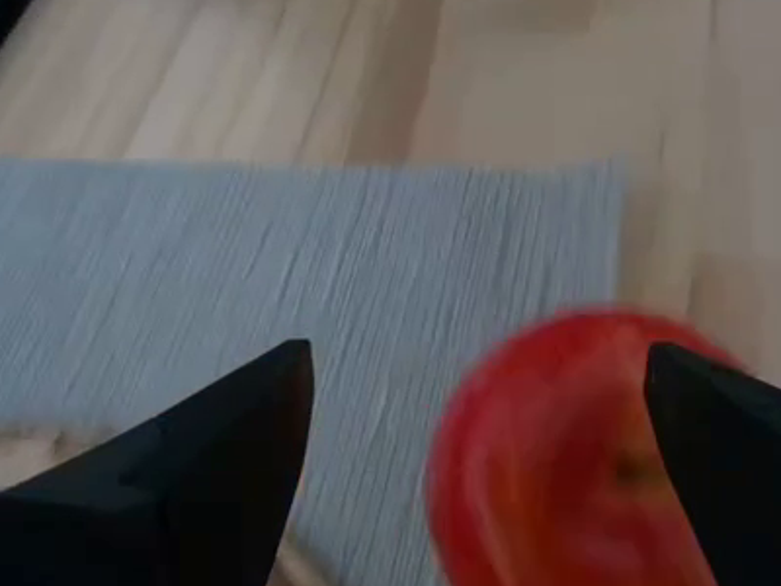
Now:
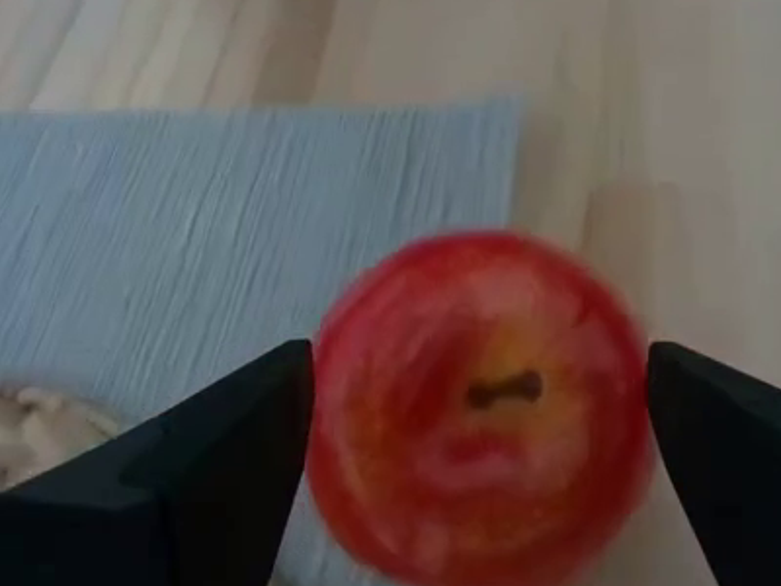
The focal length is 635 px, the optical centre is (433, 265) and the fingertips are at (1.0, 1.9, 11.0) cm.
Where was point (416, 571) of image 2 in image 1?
out of view
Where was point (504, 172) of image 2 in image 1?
[607, 240]
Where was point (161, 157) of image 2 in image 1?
[253, 212]
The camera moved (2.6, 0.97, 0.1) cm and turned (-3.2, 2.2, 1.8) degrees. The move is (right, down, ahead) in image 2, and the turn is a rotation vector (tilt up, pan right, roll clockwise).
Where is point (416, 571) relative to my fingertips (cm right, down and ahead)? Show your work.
In image 1: out of view, so can't triangulate
Depth by eye ≈ 11.6 cm
Right of the camera = (x - centre x) · depth / focal length = (416 - 433) · 11.6 / 635 = -0.3 cm
Down from the camera = (y - centre y) · depth / focal length = (571 - 265) · 11.6 / 635 = 5.6 cm
Offset = (right, down, depth) - fingertips = (-0.3, 5.6, 11.6) - (1.0, 1.9, 11.0) = (-1.3, 3.7, 0.6) cm
Between the fingers? no
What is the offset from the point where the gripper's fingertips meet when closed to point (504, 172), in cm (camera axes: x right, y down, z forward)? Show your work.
In image 1: (607, 240)
Lens distortion: small
Corrected for the turn = (607, 240) rotated by (3.2, -2.2, -1.8) degrees = (580, 200)
Disparity in x = 580 - 504 = 76 px
Pixels from centre = 580 - 433 = 147 px
Depth = (focal length · move right - pixels from centre · move ahead) / disparity = (635 · 2.6 - 147 · 0.1) / 76 = (1651 - 14.7) / 76 = 1636.3 / 76 = 21.5 cm
Right of the camera = (x - centre x) · depth / focal length = (504 - 433) · 21.5 / 635 = 2.4 cm
Down from the camera = (y - centre y) · depth / focal length = (172 - 265) · 21.5 / 635 = -3.1 cm
Offset = (right, down, depth) - fingertips = (2.4, -3.1, 21.5) - (1.0, 1.9, 11.0) = (1.4, -5.0, 10.5) cm
Between the fingers? no
